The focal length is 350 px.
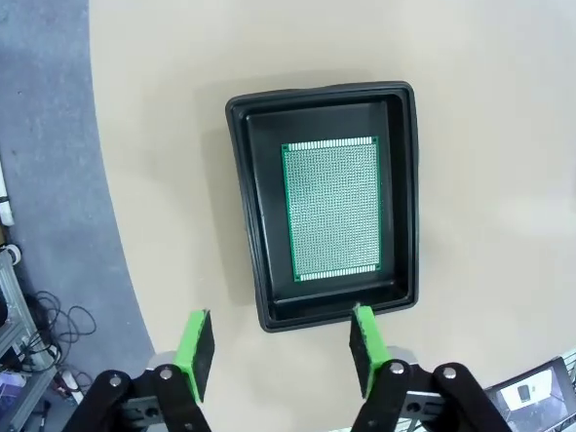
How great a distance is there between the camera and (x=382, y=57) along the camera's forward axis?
0.847 feet

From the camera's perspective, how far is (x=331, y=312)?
0.291m

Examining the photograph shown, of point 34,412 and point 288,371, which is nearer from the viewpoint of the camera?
point 288,371

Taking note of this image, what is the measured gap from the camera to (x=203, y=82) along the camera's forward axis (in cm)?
25.2

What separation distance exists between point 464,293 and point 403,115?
20.4 cm

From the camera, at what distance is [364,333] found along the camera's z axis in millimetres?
133

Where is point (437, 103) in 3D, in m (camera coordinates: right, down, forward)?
(0.129, -0.096, 0.273)

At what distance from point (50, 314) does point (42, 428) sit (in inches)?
30.62

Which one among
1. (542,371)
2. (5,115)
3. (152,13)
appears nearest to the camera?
(152,13)

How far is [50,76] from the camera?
0.959 metres

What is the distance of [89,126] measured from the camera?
103.0 centimetres

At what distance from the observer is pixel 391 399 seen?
9.5 centimetres

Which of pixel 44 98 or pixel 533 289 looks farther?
pixel 44 98

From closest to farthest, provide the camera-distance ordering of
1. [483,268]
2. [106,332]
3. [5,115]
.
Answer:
[483,268] < [5,115] < [106,332]

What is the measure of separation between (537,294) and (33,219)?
149.1 cm

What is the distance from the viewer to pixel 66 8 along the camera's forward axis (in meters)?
0.894

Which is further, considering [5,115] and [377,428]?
[5,115]

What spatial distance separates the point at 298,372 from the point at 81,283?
1186mm

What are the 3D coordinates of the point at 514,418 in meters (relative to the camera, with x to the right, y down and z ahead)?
(0.461, 0.410, 0.518)

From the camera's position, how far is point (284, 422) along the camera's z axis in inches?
14.28

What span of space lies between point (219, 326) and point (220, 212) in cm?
11.2

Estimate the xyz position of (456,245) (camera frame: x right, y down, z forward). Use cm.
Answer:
(16.4, 2.8, 31.4)

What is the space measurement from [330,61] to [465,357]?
356mm
